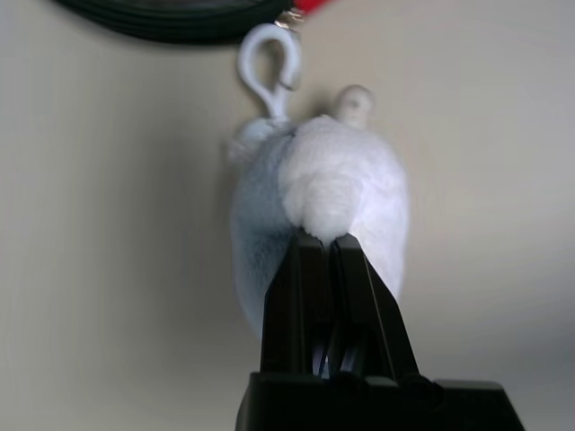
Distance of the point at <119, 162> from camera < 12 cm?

No.

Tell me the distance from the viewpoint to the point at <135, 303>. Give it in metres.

Roughly 0.178 m.

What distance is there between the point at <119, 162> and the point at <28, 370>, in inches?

4.8 in or so.

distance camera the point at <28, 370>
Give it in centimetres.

The camera is 18.6 cm from the point at <28, 370>.

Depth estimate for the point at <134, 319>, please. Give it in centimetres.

It's 17.9 cm away.

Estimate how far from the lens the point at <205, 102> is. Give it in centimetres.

Somewhere near 16.0 cm.

